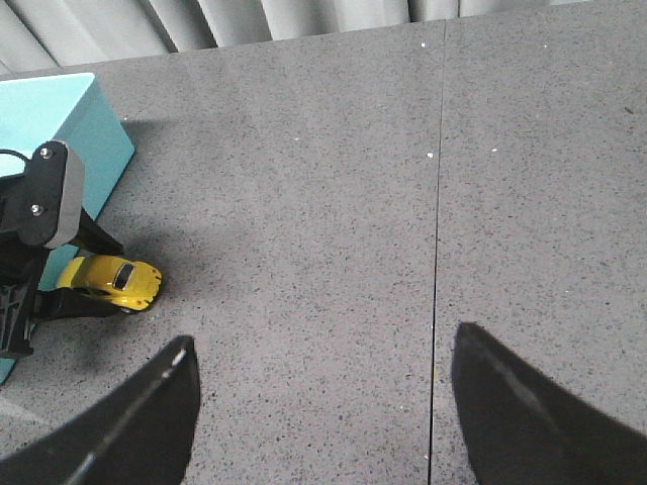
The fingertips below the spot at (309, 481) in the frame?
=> No.
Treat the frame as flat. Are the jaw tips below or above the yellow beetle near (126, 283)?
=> In the frame, the jaw tips are below the yellow beetle near (126, 283).
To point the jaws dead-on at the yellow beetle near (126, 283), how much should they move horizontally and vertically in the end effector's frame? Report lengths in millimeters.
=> Go 169 mm left and 120 mm down.
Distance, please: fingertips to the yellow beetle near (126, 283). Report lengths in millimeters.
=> It measures 351 mm.
